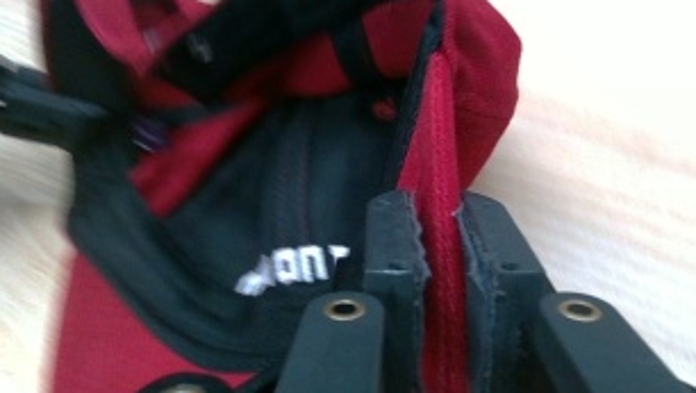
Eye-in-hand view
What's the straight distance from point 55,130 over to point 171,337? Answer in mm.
110 millimeters

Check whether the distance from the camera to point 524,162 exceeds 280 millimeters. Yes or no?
No

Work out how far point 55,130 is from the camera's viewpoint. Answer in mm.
231 millimeters

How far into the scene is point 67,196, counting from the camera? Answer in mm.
253 millimeters

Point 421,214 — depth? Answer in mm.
107 millimeters

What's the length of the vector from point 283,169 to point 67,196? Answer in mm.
114 millimeters

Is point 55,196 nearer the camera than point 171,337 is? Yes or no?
No

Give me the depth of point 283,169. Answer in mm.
222 millimeters

